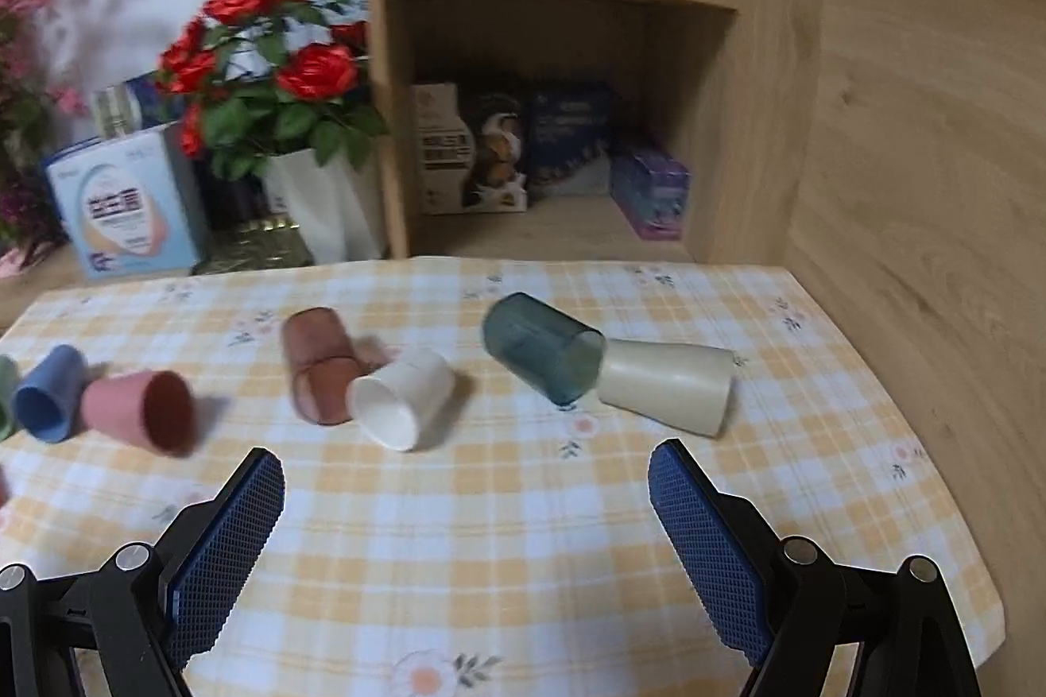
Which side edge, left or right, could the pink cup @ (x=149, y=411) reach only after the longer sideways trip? right
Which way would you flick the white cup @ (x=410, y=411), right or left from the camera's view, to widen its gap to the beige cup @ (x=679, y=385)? left
